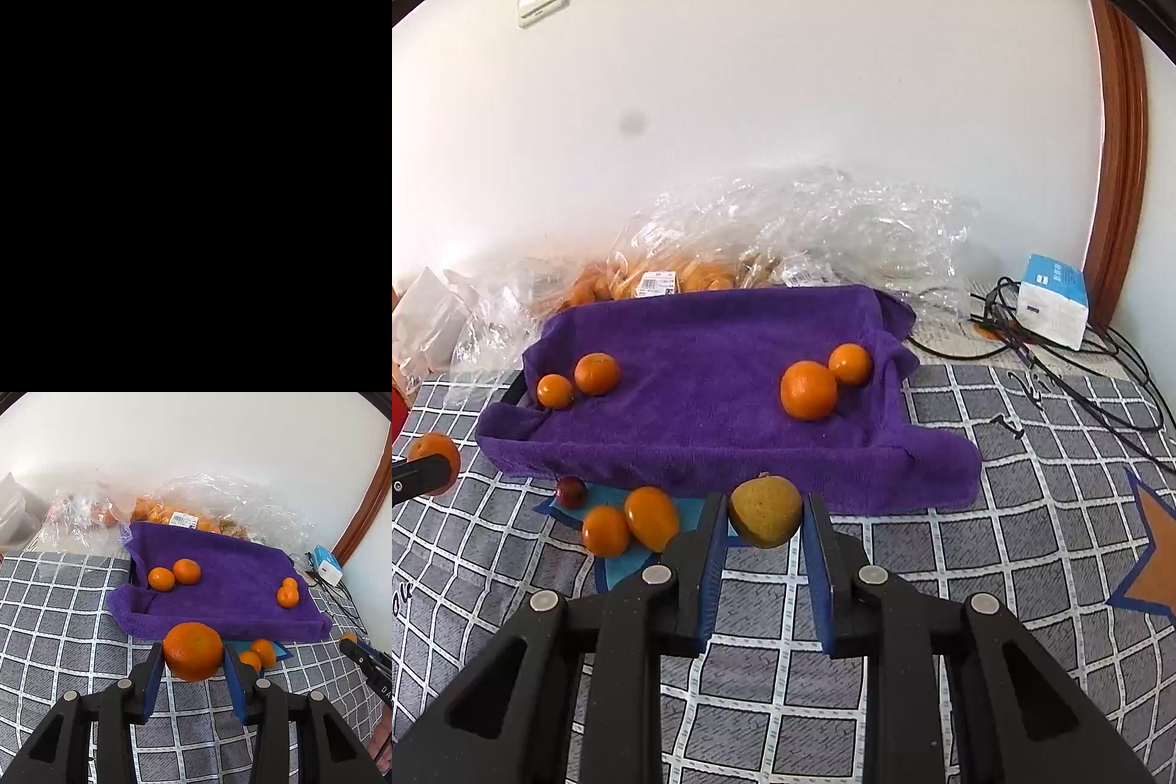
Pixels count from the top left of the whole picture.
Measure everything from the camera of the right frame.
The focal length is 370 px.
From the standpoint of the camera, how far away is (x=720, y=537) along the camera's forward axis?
0.322 ft

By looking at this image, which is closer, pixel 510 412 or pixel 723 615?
pixel 723 615

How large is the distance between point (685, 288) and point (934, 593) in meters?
0.388

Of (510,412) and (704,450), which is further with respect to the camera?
(510,412)

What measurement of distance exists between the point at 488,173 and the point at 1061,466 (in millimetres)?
845

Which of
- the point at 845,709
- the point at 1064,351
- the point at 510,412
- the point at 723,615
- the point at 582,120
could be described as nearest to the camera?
the point at 845,709

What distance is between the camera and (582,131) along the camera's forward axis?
1.227ft

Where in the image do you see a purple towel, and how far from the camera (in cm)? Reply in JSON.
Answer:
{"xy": [708, 337], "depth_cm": 35.8}

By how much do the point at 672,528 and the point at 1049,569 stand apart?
0.754ft

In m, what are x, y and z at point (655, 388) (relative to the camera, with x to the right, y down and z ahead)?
(-0.109, -0.003, 0.304)

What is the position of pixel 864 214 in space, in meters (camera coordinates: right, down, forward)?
(0.091, -0.197, 0.372)

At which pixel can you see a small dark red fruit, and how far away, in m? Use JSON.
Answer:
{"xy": [571, 492], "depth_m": 0.217}

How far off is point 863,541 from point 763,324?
0.233 metres

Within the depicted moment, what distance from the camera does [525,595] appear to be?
16.7cm

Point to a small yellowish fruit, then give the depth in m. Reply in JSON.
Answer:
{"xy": [764, 510], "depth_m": 0.106}

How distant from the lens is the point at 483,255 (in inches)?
19.51

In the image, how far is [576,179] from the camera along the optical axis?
422 millimetres

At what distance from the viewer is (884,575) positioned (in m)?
0.076

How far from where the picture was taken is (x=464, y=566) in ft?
0.575

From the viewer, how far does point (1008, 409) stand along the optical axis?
0.261 metres
